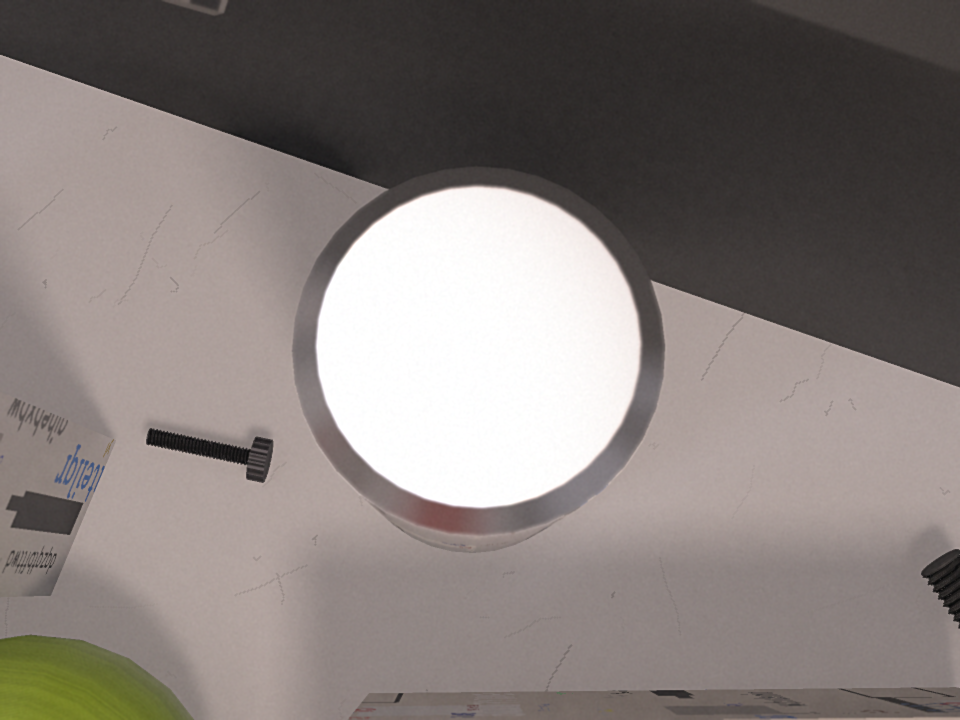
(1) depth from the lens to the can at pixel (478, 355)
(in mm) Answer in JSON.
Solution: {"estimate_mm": 228}
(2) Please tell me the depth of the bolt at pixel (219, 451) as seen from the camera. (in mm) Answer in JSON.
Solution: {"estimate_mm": 354}
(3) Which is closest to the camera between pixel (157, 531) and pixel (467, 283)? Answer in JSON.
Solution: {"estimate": "pixel (467, 283)"}
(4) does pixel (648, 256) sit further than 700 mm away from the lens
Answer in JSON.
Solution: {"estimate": false}
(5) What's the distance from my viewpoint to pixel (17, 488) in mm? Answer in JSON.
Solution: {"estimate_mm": 299}
